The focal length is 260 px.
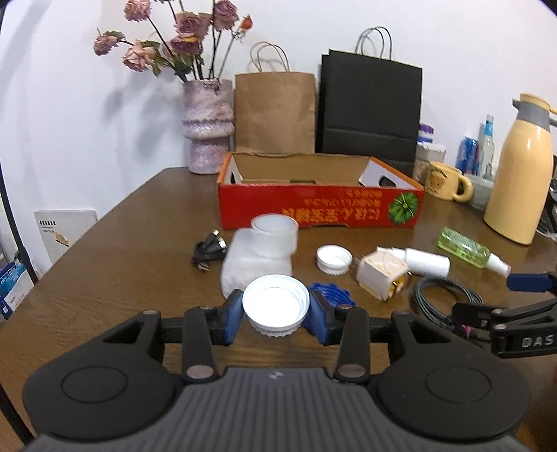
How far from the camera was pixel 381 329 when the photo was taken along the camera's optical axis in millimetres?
97

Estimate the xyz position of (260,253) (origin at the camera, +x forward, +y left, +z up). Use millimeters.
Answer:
(245, 16, -20)

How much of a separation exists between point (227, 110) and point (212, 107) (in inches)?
1.68

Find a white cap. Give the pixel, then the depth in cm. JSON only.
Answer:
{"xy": [275, 306], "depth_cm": 14.1}

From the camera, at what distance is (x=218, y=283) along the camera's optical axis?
27.1 cm

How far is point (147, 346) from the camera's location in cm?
6.9

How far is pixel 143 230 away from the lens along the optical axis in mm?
369

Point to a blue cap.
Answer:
(332, 294)

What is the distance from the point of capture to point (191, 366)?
0.201ft

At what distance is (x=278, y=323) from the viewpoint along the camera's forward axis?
0.438 feet

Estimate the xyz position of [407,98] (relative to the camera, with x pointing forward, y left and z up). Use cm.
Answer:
(52.7, -32.4, 33.2)

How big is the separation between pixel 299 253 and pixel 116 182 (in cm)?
74.0

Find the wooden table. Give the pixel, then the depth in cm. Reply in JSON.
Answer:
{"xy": [104, 278], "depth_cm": 26.1}

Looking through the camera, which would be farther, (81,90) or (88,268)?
(81,90)

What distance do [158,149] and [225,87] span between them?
0.306 meters

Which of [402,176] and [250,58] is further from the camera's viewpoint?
[250,58]

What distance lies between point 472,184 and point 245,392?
691 millimetres

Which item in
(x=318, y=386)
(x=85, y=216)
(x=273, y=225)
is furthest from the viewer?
(x=85, y=216)

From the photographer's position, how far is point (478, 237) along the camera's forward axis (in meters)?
0.388

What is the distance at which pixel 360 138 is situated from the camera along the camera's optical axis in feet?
1.917
